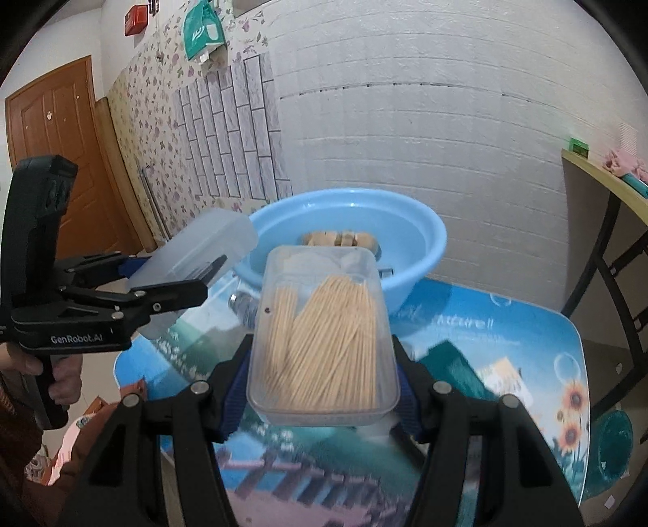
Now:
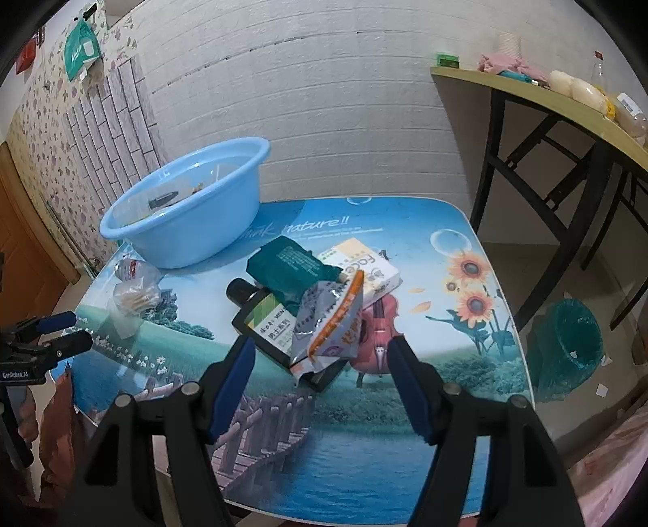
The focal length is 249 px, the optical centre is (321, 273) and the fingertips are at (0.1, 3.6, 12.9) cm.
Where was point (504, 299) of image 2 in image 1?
[589, 432]
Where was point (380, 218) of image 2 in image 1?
[519, 329]
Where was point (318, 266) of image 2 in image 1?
[482, 390]
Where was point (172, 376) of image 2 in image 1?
[301, 456]
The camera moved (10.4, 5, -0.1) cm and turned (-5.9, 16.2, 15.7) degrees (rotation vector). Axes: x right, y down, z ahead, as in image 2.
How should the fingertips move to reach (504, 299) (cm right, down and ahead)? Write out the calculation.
Match in image 1: (589, 432)
Lens distortion: too large to triangulate
Estimated depth ≈ 18.4 cm
Right of the camera ≈ 17.0 cm
Down from the camera ≈ 2.4 cm
From the fingertips = (right, down, depth) − fingertips = (17.0, 2.4, 18.4) − (0.1, 3.6, 12.9) = (16.9, -1.2, 5.5) cm
Between the fingers? no
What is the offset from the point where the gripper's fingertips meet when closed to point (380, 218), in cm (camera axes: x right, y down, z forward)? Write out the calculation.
Match in image 1: (519, 329)
Lens distortion: too large to triangulate
Estimated depth ≈ 29.3 cm
Right of the camera ≈ 7.2 cm
Down from the camera ≈ -6.7 cm
From the fingertips = (right, down, depth) − fingertips = (7.2, -6.7, 29.3) − (0.1, 3.6, 12.9) = (7.1, -10.3, 16.4) cm
Between the fingers? no
